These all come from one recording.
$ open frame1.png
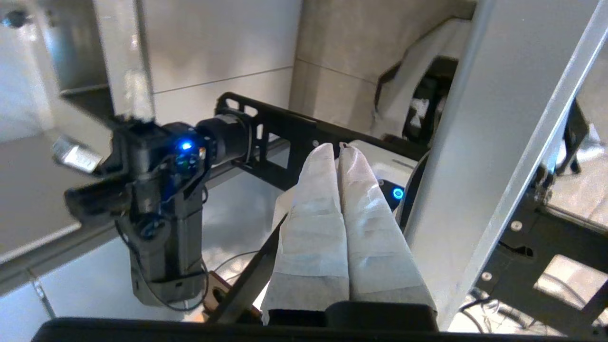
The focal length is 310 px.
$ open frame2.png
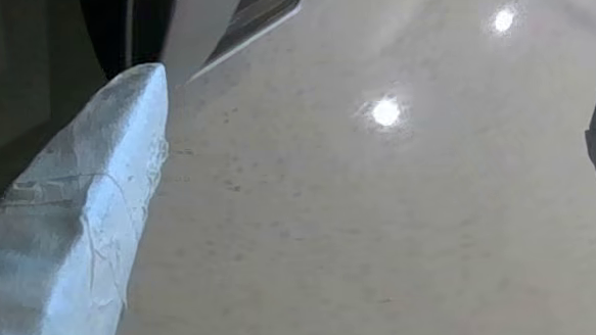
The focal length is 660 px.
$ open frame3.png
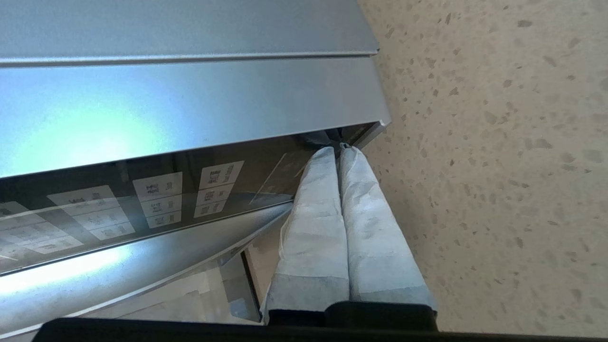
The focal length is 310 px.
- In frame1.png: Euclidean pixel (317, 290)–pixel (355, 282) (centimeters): 1.0
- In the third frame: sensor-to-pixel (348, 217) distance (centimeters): 9.2
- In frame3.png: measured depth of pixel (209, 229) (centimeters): 19.1
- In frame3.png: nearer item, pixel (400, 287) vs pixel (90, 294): pixel (400, 287)
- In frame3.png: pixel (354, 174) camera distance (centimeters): 10.5
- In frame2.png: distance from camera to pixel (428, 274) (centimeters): 34.0
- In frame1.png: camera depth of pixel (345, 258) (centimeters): 7.7
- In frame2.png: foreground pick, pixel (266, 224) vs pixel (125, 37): pixel (125, 37)
